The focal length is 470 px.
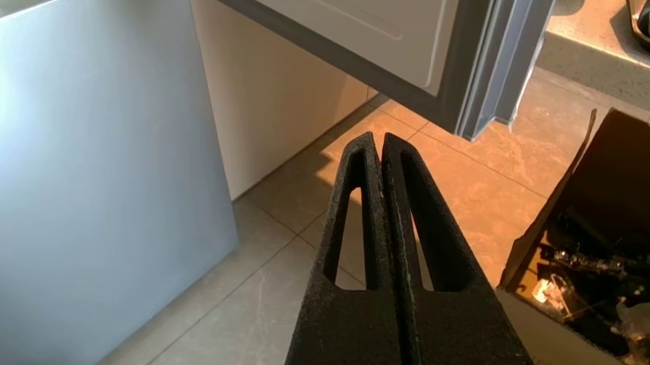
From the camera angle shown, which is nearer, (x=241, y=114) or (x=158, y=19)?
(x=158, y=19)

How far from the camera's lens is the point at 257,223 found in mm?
1234

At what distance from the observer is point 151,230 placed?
0.930 metres

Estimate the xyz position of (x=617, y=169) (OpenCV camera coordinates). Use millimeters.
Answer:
(593, -27, 923)

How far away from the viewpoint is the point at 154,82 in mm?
766

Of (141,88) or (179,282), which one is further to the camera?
(179,282)

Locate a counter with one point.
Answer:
[606,75]

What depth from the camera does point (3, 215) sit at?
0.689 metres

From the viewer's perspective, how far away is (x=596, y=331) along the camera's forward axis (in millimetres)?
921

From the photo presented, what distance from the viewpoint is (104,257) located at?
87.5cm

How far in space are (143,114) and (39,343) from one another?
46.3cm

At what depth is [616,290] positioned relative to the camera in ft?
3.013

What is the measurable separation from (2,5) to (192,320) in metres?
0.735

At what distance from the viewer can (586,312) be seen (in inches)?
37.32

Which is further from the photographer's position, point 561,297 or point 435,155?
point 435,155

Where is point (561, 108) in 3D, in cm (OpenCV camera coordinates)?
(76.6, -24.1, 147.9)

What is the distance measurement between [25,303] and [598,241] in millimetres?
1088

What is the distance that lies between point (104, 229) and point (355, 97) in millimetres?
798
